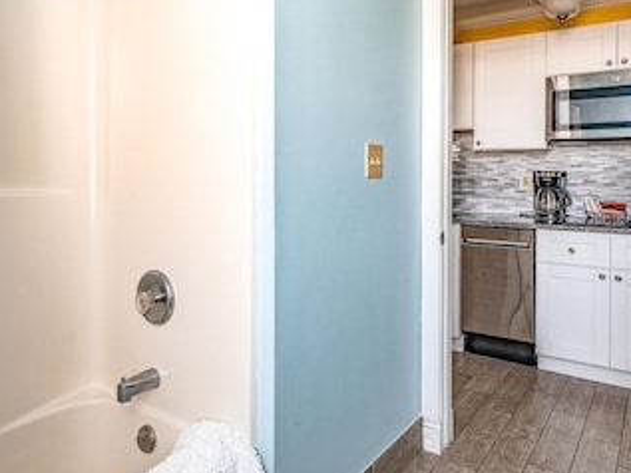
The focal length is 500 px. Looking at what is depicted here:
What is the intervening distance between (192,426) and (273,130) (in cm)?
89

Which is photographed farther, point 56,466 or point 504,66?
point 504,66

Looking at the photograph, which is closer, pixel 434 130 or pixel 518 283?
pixel 434 130

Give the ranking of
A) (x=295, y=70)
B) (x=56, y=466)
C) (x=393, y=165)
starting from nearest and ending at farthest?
1. (x=295, y=70)
2. (x=56, y=466)
3. (x=393, y=165)

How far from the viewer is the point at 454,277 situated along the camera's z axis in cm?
353

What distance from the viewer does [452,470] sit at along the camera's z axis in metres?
2.25

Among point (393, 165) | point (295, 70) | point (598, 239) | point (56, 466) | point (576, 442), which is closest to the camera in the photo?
point (295, 70)

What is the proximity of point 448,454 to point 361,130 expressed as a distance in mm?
1493

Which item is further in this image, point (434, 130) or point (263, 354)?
point (434, 130)

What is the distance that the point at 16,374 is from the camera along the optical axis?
63.4 inches

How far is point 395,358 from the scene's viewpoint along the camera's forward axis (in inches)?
84.7

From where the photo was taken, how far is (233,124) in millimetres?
1403

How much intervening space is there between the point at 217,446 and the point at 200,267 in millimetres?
494

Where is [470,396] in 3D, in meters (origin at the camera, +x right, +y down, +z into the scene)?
(0.82, 0.84, 2.94)

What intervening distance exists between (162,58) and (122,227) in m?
0.61

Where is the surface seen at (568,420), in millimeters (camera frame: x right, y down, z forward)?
(1207, 870, 2703)

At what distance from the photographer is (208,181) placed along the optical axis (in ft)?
4.85

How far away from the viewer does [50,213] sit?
1.67 metres

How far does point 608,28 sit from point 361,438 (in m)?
2.88

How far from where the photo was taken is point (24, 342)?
1.62 metres

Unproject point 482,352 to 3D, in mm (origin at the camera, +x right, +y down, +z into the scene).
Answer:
(1079, 740, 3571)

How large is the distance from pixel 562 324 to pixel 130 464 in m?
2.59

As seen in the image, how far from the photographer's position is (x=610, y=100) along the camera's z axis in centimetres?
315
